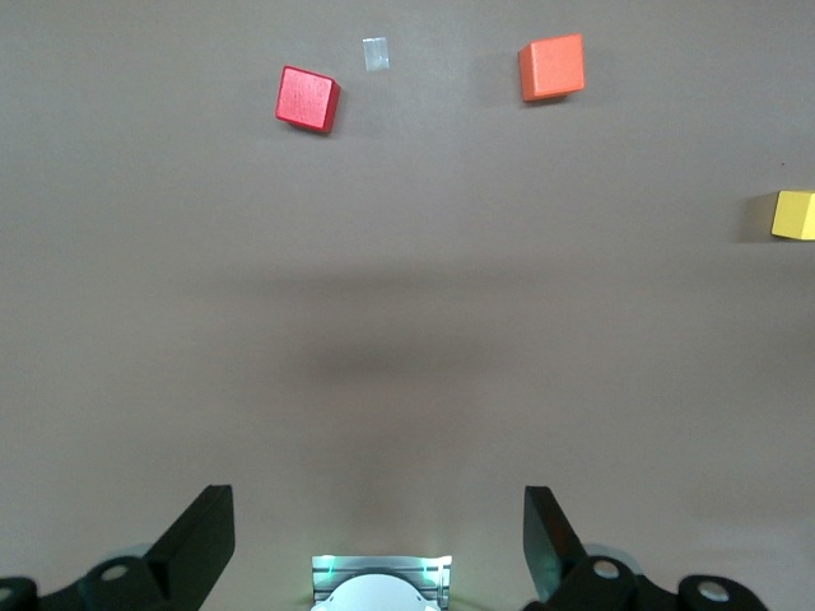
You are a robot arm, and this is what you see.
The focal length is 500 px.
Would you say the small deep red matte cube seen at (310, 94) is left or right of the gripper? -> The answer is left.
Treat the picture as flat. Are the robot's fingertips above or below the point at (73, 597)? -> In the picture, the robot's fingertips are above the point at (73, 597).
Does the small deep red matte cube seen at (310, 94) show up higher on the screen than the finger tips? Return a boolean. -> True.
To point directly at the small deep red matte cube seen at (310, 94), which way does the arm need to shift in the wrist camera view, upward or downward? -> I'd say up.
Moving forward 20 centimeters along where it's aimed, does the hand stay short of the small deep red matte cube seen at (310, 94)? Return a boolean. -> true
